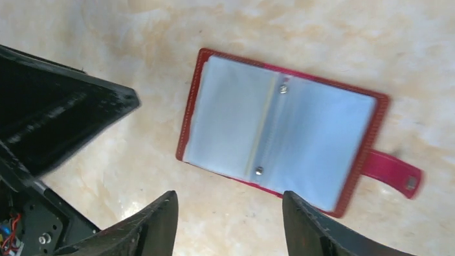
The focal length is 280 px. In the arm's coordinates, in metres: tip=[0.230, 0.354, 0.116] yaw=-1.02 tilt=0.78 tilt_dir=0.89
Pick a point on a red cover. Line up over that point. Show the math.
Red cover: pixel (375, 164)
Going straight down, the gripper lands at: (267, 166)
Gap right in the picture ≈ 0.085 m
Gap up in the picture ≈ 0.005 m
Picture right, in the arm's axes = (cos(yaw), sin(yaw)) = (cos(-1.02), sin(-1.02)) = (0.523, -0.852)
Picture up, in the arm's axes = (-sin(yaw), cos(yaw)) = (0.852, 0.523)
Move = gap right * picture right + gap up * picture up = 0.085 * (0.523, -0.852) + 0.005 * (0.852, 0.523) = (0.049, -0.070) m
Target = tip + move = (0.230, 0.354) + (0.049, -0.070) = (0.279, 0.284) m
Distance to move = sqrt(0.049^2 + (-0.070)^2) = 0.085 m
Lined up before the move (within 0.02 m)? 0.085 >= 0.02, so no
